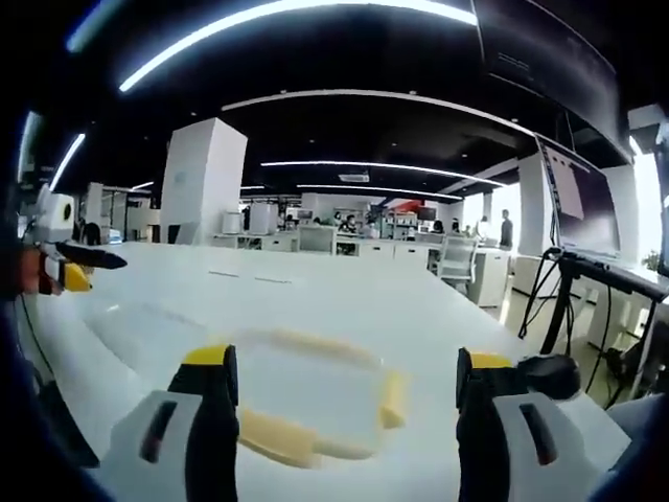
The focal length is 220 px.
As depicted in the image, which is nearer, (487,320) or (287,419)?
(287,419)

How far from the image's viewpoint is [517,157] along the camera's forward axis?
3273mm

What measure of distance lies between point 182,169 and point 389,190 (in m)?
4.53

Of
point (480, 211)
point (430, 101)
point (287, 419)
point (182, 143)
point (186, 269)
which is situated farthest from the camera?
point (480, 211)

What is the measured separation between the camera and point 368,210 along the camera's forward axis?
5267 millimetres

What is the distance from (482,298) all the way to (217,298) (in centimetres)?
300.0

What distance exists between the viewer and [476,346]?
263 mm

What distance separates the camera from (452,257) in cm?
248.0

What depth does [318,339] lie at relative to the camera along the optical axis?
0.29 metres

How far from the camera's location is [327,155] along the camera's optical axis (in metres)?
4.80

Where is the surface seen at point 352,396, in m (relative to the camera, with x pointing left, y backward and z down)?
(-0.005, -0.178, 0.134)

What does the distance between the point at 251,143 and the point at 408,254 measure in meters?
4.00

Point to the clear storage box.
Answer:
(303, 403)

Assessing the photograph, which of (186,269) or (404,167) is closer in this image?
(186,269)

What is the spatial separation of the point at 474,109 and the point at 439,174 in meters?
2.82

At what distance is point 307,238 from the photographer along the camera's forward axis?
2.53m

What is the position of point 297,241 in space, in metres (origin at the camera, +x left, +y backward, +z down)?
(0.586, -2.562, -0.164)

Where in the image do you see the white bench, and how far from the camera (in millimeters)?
(345, 303), 450 millimeters

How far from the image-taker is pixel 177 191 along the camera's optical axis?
2.69m
